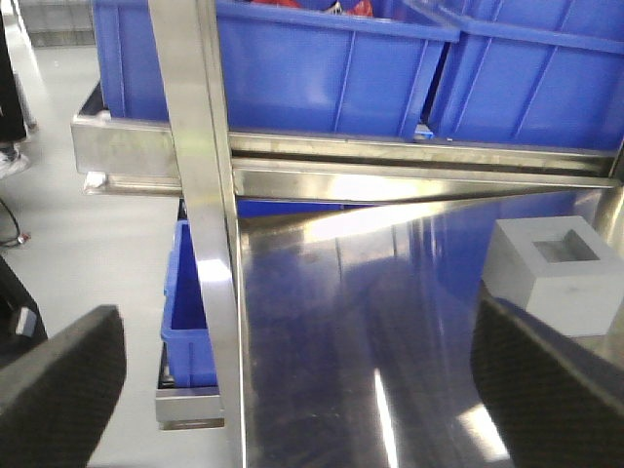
how far ahead of the gripper tips is the gray block at column 549, row 265 along its axis
I need it in centimetres.
Approximately 27.5 centimeters
How far do the fingertips need to slide left or right to match up with the gray block at column 549, row 265 in centimetres?
22.2 centimeters right
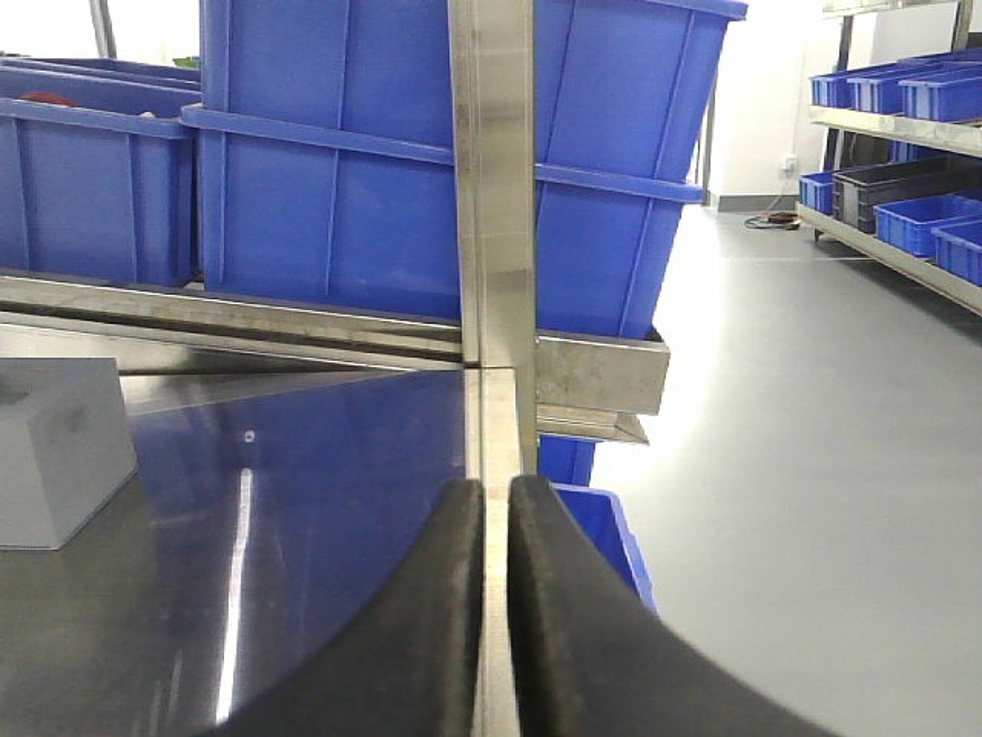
how far ahead of the gripper tips is the gray block along its axis
I need it in centimetres.
Approximately 28.4 centimeters
How far do the fingertips need to slide left or right to match up with the gray block in centimetres?
23.6 centimeters left
